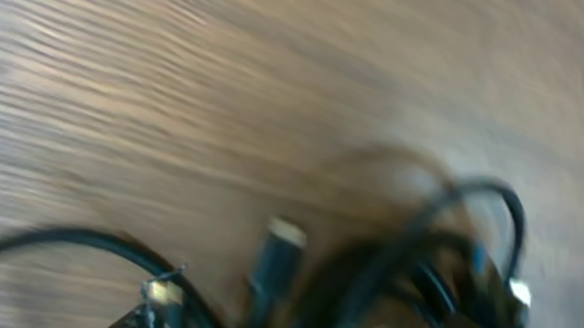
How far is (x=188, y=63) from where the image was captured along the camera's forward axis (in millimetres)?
170

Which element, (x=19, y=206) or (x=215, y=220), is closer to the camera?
(x=19, y=206)

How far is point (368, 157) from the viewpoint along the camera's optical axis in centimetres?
20.2

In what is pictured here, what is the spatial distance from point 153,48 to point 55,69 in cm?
3.1

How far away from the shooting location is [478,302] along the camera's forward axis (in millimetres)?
215

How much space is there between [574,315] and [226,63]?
0.762ft

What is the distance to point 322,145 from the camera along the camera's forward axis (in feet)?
0.64

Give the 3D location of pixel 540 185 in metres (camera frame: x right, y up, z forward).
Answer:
(0.124, -0.011, 0.241)

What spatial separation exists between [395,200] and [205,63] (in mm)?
98

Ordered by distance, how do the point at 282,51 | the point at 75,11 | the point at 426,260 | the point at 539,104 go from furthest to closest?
1. the point at 539,104
2. the point at 426,260
3. the point at 282,51
4. the point at 75,11

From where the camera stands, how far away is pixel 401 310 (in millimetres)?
218

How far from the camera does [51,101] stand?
157 mm

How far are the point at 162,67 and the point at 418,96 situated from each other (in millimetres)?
105

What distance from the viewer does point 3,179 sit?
0.15 meters

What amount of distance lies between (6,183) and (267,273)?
0.308 ft

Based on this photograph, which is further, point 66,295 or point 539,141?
point 539,141

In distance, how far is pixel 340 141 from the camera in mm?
196

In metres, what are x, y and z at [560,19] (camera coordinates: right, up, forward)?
(0.129, 0.069, 0.230)

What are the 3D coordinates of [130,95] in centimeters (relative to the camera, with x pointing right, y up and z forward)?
(-5.3, 2.3, 16.5)

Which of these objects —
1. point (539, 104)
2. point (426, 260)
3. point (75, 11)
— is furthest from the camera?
point (539, 104)

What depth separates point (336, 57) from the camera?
0.625 feet

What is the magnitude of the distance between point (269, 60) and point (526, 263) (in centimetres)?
16.7
